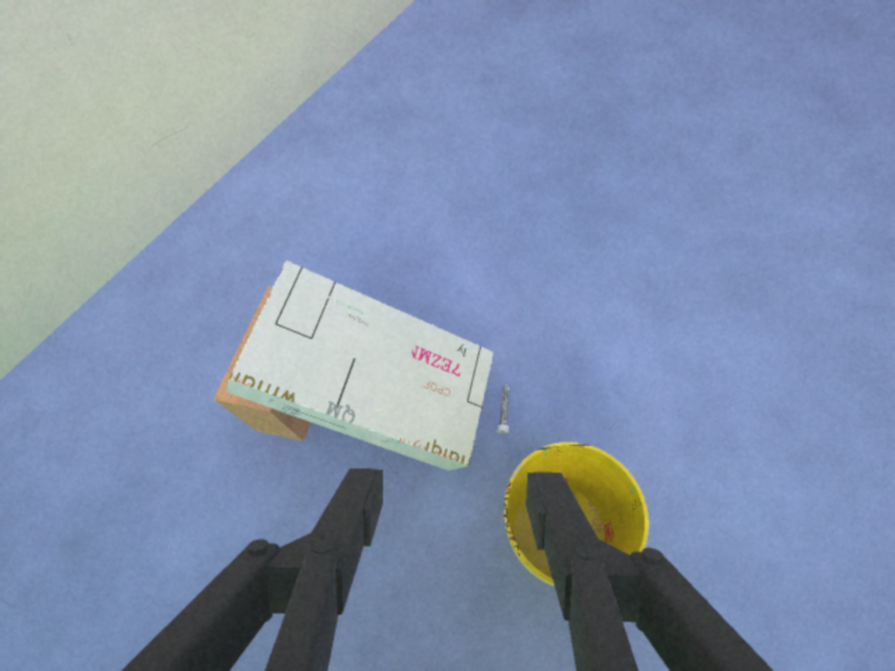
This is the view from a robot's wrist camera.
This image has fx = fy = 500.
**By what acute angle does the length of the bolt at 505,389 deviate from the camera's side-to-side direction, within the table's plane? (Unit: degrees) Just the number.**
83

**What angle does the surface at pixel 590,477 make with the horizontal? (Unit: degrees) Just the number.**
85

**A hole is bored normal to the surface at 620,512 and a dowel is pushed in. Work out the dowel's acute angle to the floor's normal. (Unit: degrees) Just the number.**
85

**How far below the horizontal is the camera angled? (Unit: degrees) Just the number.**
61

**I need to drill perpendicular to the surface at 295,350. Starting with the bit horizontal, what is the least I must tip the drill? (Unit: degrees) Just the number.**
60

